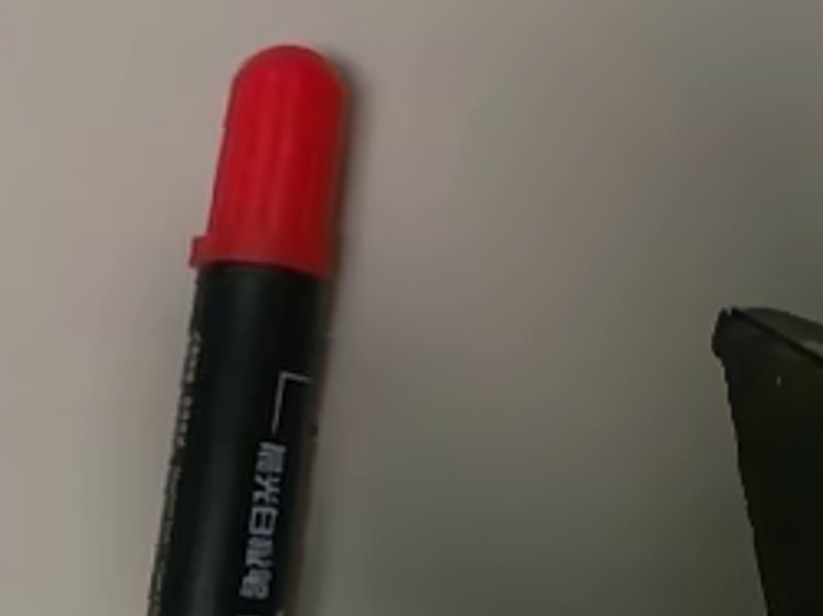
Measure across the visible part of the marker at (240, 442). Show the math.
True size ≈ 1.9 cm
Edge pixels: (174, 434), (311, 452)
Size in pixels = √((311 - 174)² + (452 - 434)²) = 138 px
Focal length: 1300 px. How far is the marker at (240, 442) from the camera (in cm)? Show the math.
Depth = focal length × true size / size in pixels = 1300 × 1.9 / 138 = 17.9 cm
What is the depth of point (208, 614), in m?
0.173
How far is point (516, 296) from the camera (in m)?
0.190
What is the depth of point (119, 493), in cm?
19.2
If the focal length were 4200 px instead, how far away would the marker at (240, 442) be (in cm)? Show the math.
Depth = focal length × true size / size in pixels = 4200 × 1.9 / 138 = 57.8 cm
